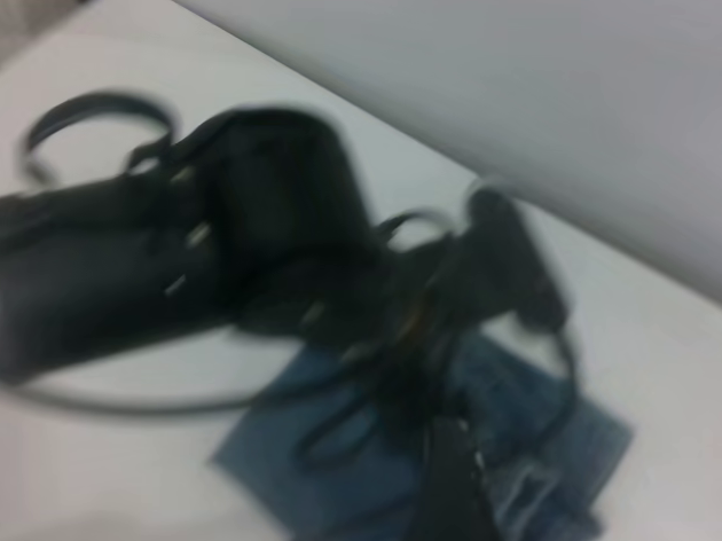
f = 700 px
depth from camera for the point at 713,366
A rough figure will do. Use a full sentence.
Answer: In camera coordinates, the point at 713,366 has a depth of 58 cm.
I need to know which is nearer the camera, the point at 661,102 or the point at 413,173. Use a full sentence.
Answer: Of the point at 413,173 and the point at 661,102, the one nearer the lens is the point at 661,102.
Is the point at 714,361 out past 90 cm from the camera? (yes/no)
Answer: no
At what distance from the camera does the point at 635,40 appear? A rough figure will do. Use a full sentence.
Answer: The camera depth at the point at 635,40 is 54 cm.
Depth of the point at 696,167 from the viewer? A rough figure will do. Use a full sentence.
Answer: Measured from the camera, the point at 696,167 is 58 cm away.
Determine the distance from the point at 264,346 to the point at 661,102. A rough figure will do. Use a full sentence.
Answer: The point at 661,102 lies at a distance from the point at 264,346 of about 39 cm.
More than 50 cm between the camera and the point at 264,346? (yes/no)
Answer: yes
